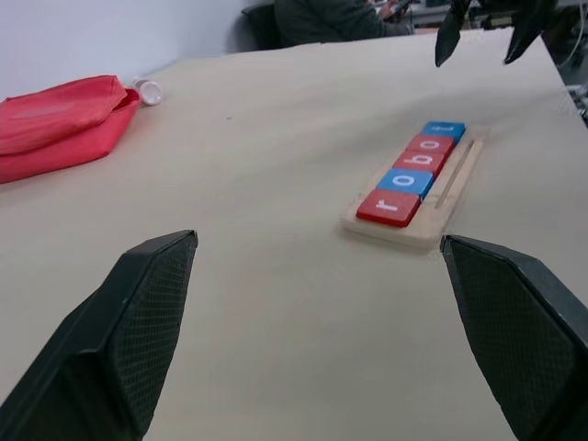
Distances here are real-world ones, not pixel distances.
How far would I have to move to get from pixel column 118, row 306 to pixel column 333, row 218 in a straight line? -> 0.184 m
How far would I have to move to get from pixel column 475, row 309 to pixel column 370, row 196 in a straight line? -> 0.147 m
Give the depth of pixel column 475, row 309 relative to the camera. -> 0.083 m
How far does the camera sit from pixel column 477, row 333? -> 0.083 m
